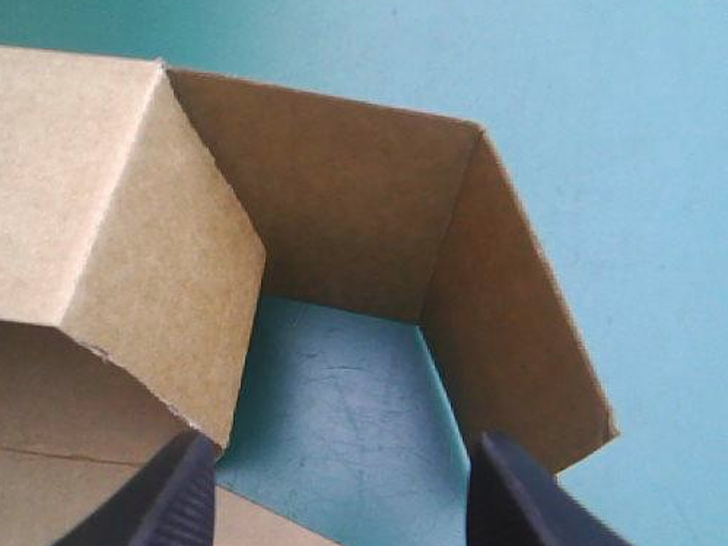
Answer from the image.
Relative to the jaws, the side-to-side position of the box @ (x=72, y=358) is 13.6 centimeters to the left.
Along where the gripper points, the separation between its tips and the box is 23.5 centimeters.
